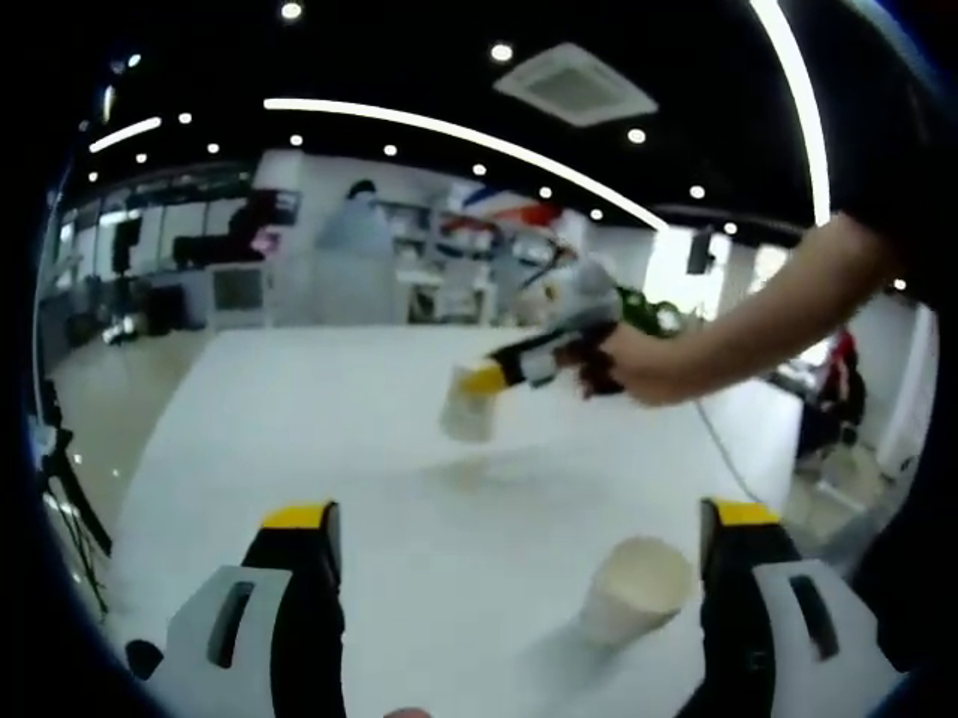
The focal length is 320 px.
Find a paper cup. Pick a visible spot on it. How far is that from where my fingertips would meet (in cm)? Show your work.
Where the fingertips would meet: pixel (506, 491), depth ≈ 12.4 cm
Paper cup: pixel (467, 418), depth ≈ 33.7 cm
Forward = object depth - fingertip depth = 33.7 - 12.4 = 21.3 cm
Right of the fingertips ≈ -4.6 cm
Down from the fingertips ≈ 0.2 cm
Straight-line distance = √(forward² + right² + down²) = √(21.3² + (-4.6)² + 0.2²) = 21.8 cm
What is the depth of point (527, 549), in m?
0.303
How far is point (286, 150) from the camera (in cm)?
293.4
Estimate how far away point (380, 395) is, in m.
0.575
